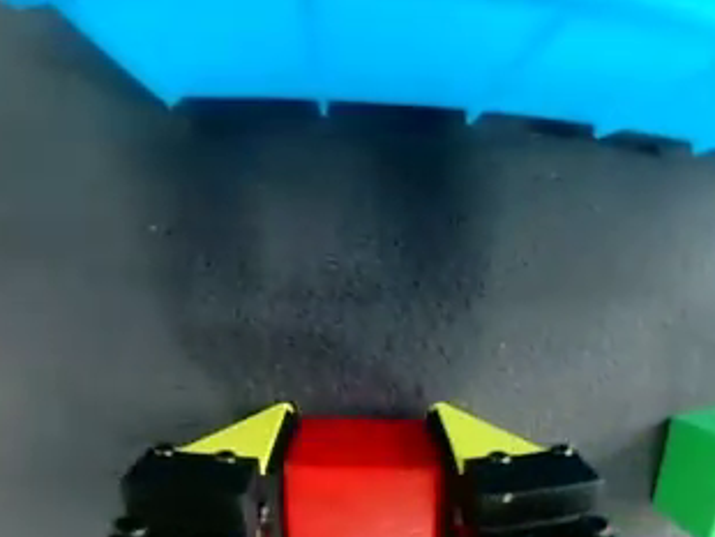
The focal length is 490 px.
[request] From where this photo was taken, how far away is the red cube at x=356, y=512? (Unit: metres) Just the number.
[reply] 0.081
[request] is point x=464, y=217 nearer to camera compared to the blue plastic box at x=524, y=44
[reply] no
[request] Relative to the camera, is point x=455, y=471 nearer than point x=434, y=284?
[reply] yes
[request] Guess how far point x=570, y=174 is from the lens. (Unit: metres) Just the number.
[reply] 0.109
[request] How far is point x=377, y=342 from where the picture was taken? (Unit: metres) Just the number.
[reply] 0.109
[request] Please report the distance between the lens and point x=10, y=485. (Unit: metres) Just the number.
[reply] 0.107
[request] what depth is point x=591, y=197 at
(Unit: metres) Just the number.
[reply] 0.109
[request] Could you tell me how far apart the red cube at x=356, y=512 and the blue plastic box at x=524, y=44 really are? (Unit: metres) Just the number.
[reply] 0.084
